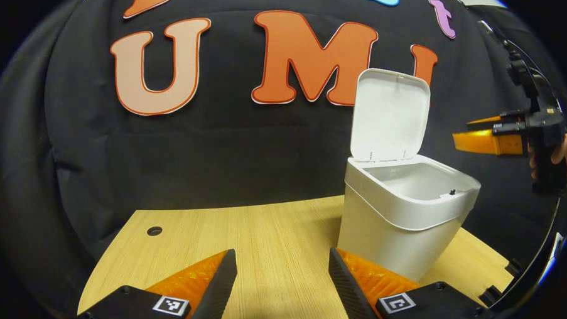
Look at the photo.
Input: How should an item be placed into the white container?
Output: Lower it through the open top.
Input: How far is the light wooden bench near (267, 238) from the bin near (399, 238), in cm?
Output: 39.4 cm or so.
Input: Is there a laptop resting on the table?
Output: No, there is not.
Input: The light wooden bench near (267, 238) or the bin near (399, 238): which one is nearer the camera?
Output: Going with the bin.
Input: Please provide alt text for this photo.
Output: A robotic gripper faces an open white bin on a light wooden table, with large letters on a black curtain behind it.
